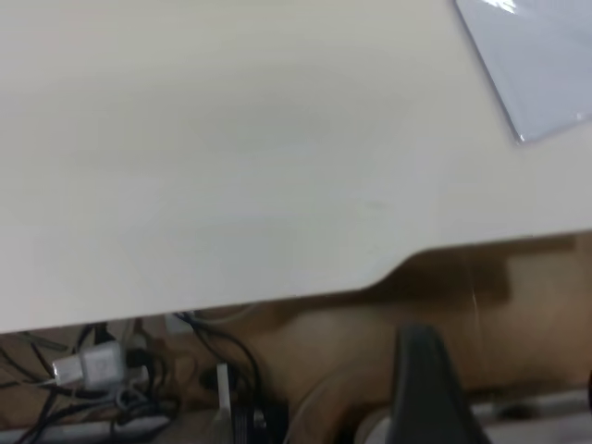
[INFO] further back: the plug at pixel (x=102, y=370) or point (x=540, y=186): plug at pixel (x=102, y=370)
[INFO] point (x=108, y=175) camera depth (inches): 18
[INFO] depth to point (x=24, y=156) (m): 0.45
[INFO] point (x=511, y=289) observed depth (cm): 126
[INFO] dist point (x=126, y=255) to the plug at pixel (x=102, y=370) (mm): 790
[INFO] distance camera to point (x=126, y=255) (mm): 444
